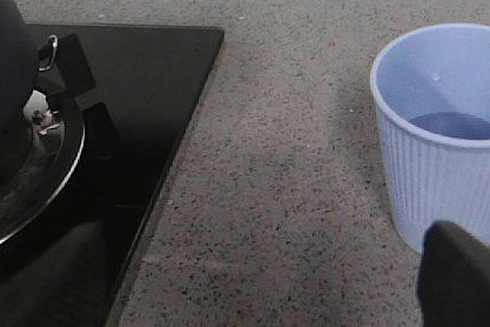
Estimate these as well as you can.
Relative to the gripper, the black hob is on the left.
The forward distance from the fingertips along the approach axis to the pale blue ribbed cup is 176 millimeters.
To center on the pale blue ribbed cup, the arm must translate right.
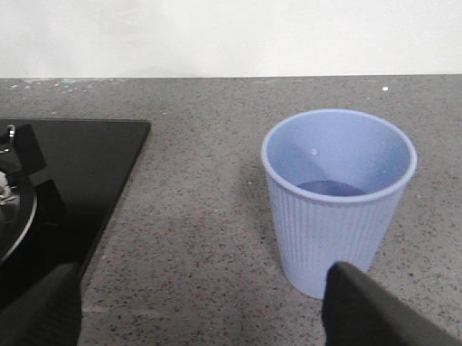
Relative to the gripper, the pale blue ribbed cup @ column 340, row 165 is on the right.
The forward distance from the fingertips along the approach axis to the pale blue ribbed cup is 169 millimeters.
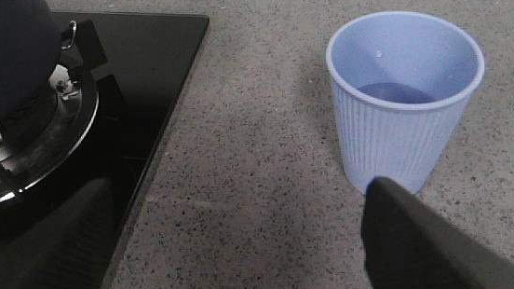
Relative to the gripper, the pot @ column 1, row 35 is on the left.
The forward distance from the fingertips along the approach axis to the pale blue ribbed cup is 174 millimeters.
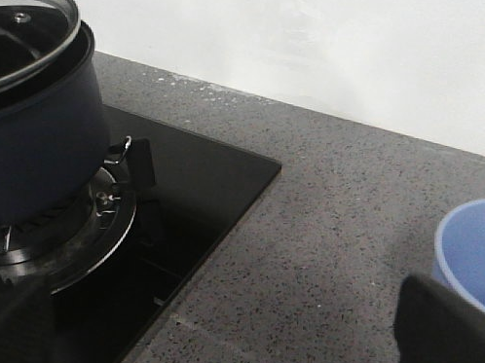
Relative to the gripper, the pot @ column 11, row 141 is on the left.
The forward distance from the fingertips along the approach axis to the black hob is 174 millimeters.
